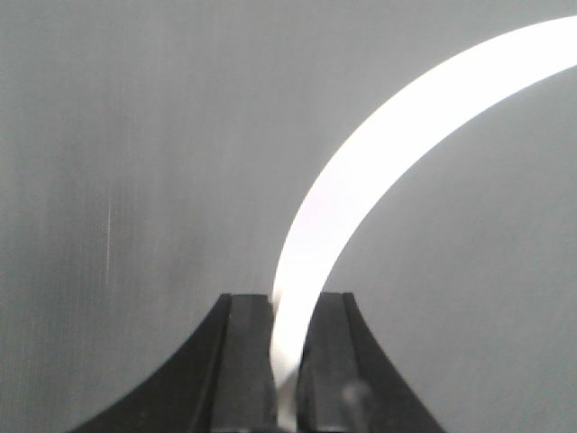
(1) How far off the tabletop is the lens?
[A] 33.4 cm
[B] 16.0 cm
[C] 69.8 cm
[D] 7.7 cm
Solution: [A] 33.4 cm
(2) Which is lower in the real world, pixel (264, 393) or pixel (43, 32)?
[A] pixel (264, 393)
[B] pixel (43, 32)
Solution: [B] pixel (43, 32)
